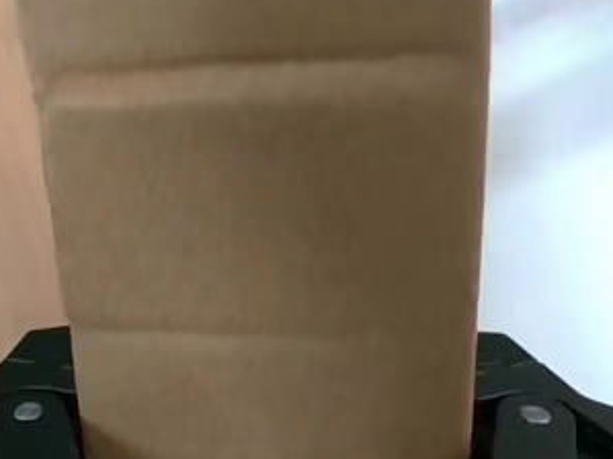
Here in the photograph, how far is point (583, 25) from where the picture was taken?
528mm

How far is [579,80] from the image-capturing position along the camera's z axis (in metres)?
0.53

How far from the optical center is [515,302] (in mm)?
529

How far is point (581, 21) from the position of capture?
0.53m

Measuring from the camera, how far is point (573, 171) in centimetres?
52.9
